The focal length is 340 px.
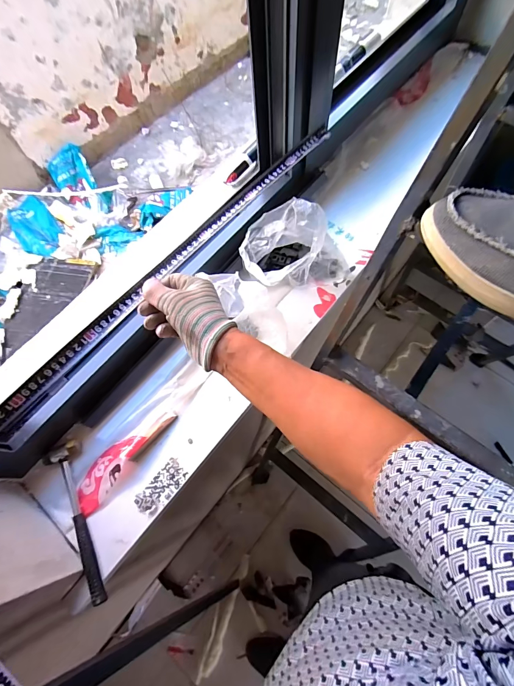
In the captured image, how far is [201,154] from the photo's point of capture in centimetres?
206.5

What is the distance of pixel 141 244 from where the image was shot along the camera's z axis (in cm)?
81.5

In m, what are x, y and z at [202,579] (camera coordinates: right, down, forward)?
(-0.193, 0.839, 1.214)

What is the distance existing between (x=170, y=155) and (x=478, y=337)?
1.95 metres

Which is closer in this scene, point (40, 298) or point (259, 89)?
point (259, 89)

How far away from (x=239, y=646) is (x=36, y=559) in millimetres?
995

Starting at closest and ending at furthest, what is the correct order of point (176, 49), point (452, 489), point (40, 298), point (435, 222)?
1. point (452, 489)
2. point (435, 222)
3. point (40, 298)
4. point (176, 49)

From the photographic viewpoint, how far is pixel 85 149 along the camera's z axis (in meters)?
2.05

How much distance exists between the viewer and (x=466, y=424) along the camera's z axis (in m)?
1.45

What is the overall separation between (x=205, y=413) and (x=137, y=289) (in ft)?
0.88

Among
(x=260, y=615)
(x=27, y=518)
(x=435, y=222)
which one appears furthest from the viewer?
(x=260, y=615)

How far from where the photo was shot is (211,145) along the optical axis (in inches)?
81.01

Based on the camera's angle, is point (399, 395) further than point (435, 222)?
Yes

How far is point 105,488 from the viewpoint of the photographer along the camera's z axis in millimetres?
558

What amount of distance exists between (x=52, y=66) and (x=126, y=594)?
2.33m

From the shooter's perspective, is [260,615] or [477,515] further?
[260,615]

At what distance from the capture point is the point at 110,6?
1.68m

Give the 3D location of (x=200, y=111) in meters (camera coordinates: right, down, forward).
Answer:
(-0.358, -1.474, 2.177)

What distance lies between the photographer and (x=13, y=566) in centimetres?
42.6

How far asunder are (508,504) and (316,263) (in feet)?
1.65

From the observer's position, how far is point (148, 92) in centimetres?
209.1

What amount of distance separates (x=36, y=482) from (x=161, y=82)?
7.829ft

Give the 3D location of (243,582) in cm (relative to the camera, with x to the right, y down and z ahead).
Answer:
(-4.7, 82.5, 118.2)
